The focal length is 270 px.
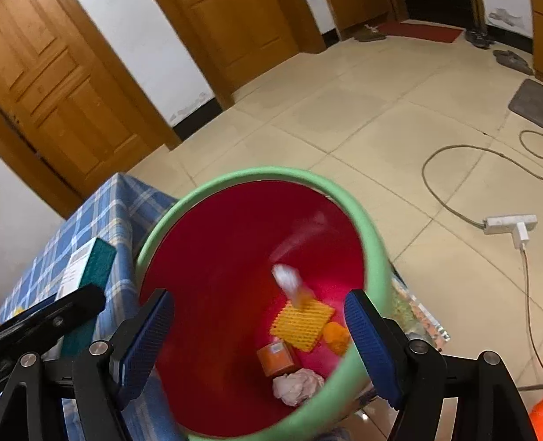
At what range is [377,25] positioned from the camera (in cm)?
185.5

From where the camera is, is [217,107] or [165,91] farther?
[217,107]

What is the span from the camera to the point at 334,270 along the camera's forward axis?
1.159 feet

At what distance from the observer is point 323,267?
359mm

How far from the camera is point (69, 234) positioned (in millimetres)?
338

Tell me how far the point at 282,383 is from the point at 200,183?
112.0cm

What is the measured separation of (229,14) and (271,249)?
6.334 feet

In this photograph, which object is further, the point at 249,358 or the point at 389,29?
the point at 389,29

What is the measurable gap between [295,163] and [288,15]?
1492mm

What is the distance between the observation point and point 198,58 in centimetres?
143.3

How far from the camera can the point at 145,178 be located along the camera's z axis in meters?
1.59

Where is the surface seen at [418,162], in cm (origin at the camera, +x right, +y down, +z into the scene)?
(51.9, -20.4, 84.4)

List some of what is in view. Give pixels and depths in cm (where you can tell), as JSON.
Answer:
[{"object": "orange box", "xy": [276, 359], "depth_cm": 34.7}, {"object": "crumpled tissue", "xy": [296, 388], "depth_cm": 30.1}, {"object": "bin", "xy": [378, 271], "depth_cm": 14.3}, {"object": "blurred white scrap", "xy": [285, 278], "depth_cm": 36.5}, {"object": "power strip", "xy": [509, 225]}]

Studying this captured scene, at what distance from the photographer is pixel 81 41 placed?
43.37 inches

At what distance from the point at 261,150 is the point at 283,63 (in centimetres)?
112.9

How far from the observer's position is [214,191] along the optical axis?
273mm

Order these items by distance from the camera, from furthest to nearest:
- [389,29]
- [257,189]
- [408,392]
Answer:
[389,29] → [257,189] → [408,392]

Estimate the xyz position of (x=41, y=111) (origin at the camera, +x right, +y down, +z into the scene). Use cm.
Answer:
(-154.5, -74.3, 122.7)
